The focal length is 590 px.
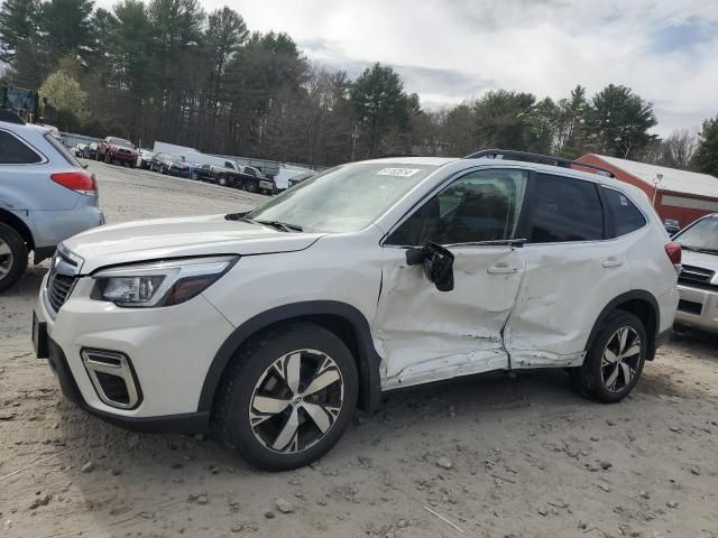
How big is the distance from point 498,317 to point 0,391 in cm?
320

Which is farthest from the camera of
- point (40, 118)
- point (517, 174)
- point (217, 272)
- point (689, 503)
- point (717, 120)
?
point (717, 120)

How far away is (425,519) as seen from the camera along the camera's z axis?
2.83 metres

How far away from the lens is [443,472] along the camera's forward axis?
3299mm

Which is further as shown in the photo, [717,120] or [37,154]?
[717,120]

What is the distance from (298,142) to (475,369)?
6599 cm

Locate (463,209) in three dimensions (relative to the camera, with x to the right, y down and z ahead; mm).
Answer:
(657, -376, 3686)

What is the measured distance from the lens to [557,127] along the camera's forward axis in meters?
79.4

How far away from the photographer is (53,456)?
9.96ft

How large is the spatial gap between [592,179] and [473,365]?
1895 millimetres

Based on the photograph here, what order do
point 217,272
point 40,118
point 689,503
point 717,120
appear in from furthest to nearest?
point 717,120 > point 40,118 > point 689,503 > point 217,272

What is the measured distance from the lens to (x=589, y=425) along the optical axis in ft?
13.8

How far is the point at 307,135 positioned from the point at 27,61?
3305 cm

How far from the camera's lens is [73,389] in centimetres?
277

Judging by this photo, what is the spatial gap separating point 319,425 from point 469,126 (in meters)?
64.1

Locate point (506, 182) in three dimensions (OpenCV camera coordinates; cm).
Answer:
(99, -58, 396)

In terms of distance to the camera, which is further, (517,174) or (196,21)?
(196,21)

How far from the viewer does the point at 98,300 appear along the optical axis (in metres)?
2.75

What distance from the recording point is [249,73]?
228 feet

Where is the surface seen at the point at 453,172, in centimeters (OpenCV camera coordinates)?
(59, -60, 365)

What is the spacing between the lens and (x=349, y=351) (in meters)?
3.16

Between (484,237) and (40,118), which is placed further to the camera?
(40,118)

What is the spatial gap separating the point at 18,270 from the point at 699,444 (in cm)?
610
